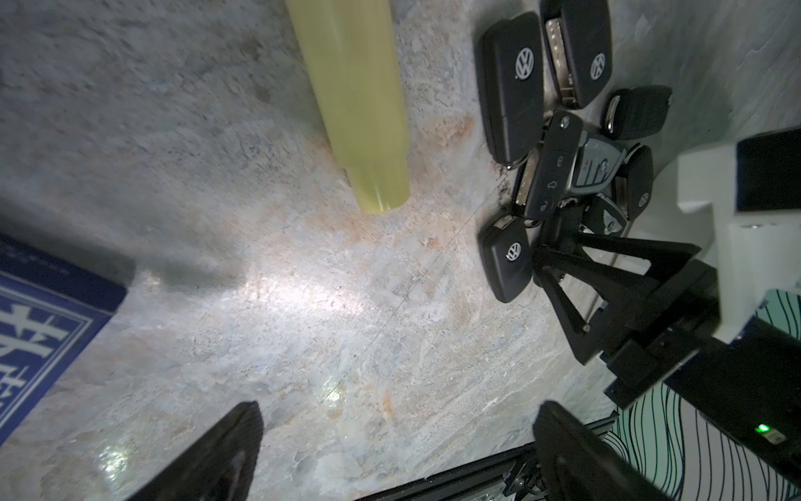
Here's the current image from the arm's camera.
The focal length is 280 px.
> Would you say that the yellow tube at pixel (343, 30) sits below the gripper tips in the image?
no
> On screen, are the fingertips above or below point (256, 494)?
above
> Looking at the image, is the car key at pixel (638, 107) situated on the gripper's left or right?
right
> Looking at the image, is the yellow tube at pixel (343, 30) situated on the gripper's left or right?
left
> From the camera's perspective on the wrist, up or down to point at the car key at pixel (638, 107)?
up
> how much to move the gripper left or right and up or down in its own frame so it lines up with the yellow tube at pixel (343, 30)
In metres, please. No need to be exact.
left 0.02 meters; up 0.11 meters
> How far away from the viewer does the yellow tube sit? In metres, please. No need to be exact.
approximately 0.08 meters
